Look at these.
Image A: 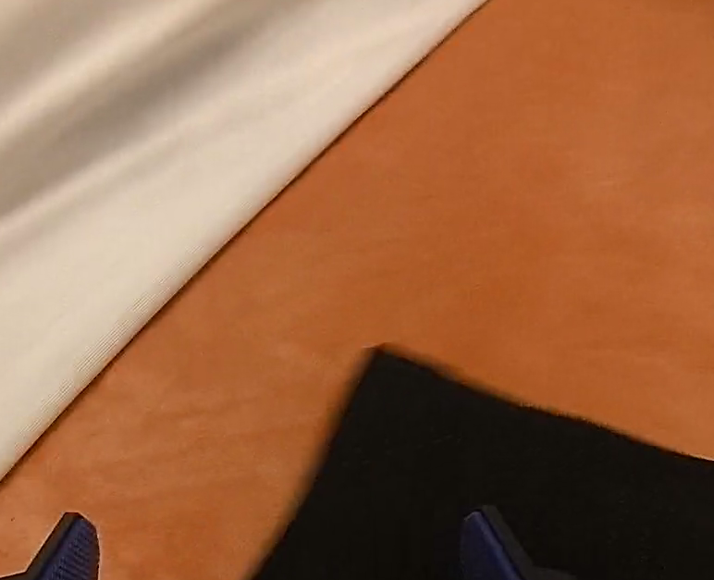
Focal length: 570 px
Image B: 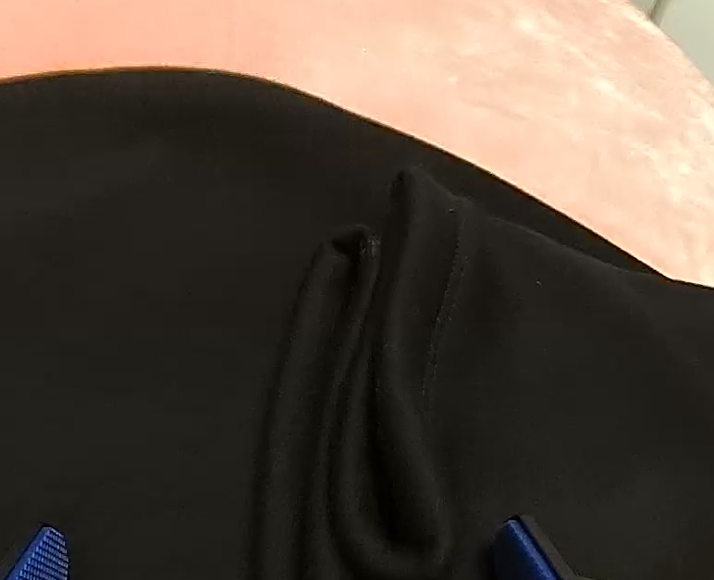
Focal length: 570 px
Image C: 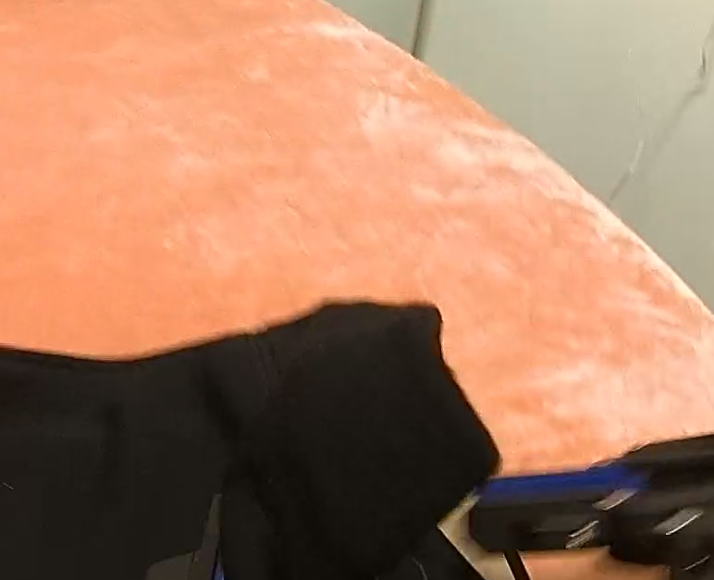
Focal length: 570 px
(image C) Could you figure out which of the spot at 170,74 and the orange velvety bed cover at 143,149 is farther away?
spot at 170,74
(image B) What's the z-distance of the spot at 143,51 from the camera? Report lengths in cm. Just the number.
24.8
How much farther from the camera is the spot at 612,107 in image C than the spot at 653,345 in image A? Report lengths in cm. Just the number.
113.5
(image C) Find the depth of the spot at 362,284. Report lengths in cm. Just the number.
38.3
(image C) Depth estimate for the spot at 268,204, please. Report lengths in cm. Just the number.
43.5
